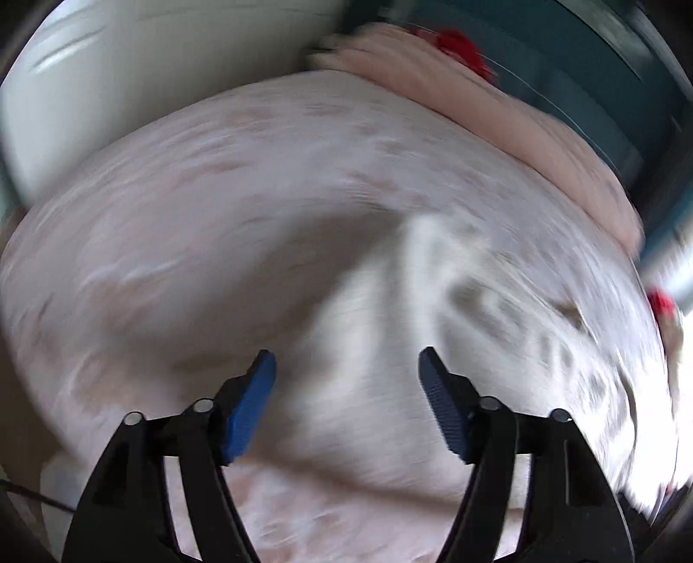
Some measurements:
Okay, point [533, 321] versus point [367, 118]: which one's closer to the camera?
point [533, 321]

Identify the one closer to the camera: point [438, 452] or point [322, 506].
point [322, 506]

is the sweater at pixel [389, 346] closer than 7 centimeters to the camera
no

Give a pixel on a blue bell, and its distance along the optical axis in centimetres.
not in frame

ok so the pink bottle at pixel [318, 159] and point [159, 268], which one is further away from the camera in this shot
no pink bottle in view

